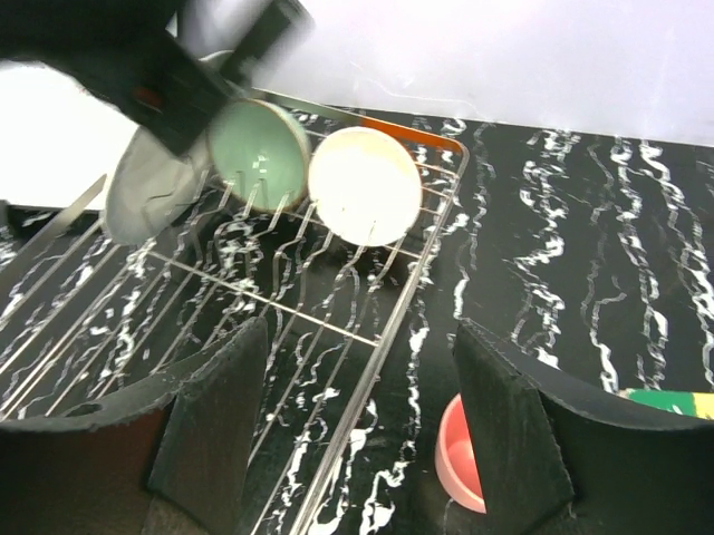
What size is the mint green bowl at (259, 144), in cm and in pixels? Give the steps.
Physical size ~ 11.7 cm
Edges: (259, 100), (259, 210)
Size in the image = 210 - 100 = 110 px
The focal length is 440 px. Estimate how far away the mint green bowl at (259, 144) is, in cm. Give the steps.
Depth = focal length * physical size / size in the image = 440 * 11.7 / 110 = 46.8 cm
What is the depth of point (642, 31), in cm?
47.6
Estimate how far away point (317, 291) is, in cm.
46.1
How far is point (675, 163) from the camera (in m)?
0.553
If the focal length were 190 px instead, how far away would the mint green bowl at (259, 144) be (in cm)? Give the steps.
Depth = focal length * physical size / size in the image = 190 * 11.7 / 110 = 20.2 cm
